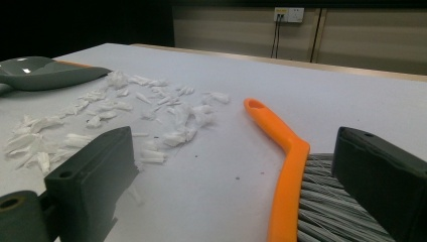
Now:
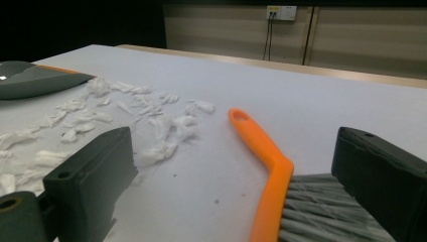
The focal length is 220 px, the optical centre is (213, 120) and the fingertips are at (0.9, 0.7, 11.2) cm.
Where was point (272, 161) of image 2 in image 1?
[289, 143]
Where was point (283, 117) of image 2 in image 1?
[296, 107]
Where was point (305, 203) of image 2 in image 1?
[324, 177]
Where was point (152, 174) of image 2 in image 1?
[175, 155]
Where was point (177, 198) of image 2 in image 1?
[200, 175]
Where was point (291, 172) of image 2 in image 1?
[308, 152]
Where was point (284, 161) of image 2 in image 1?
[301, 143]
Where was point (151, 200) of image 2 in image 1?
[176, 176]
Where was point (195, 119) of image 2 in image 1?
[212, 108]
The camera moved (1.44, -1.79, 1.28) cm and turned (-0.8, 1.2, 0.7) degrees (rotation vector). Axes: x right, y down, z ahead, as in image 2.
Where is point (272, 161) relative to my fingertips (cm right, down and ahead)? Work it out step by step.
Same point in image 1: (289, 143)
Lens distortion: small
Without the rotation = (289, 143) rotated by (0.8, -1.2, -0.7) degrees = (284, 139)
Shift in y = 139 - 161 = -22 px
Pixels from centre = 139 - 120 = 19 px
Depth = (focal length · move down - pixels from centre · move ahead) / shift = (220 · (-1.79) - 19 · 1.28) / (-22) = (-393.8 - 24.32) / (-22) = -418.12 / (-22) = 19.0 cm
Right of the camera = (x - centre x) · depth / focal length = (272 - 213) · 19.0 / 220 = 5.1 cm
Down from the camera = (y - centre y) · depth / focal length = (161 - 120) · 19.0 / 220 = 3.5 cm
Offset = (right, down, depth) - fingertips = (5.1, 3.5, 19.0) - (0.9, 0.7, 11.2) = (4.2, 2.8, 7.8) cm
Would closing now pinch that exact spot? no
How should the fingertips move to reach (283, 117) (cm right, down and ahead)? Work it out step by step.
Same point in image 1: (296, 107)
Lens distortion: small
Without the rotation = (296, 107) rotated by (0.8, -1.2, -0.7) degrees = (291, 103)
Shift in y = 103 - 117 = -14 px
Pixels from centre = 103 - 120 = -17 px
Depth = (focal length · move down - pixels from centre · move ahead) / shift = (220 · (-1.79) - (-17) · 1.28) / (-14) = (-393.8 - (-21.76)) / (-14) = -372.04 / (-14) = 26.6 cm
Right of the camera = (x - centre x) · depth / focal length = (283 - 213) · 26.6 / 220 = 8.5 cm
Down from the camera = (y - centre y) · depth / focal length = (117 - 120) · 26.6 / 220 = -0.4 cm
Offset = (right, down, depth) - fingertips = (8.5, -0.4, 26.6) - (0.9, 0.7, 11.2) = (7.6, -1.1, 15.4) cm
Would closing now pinch that exact spot? no
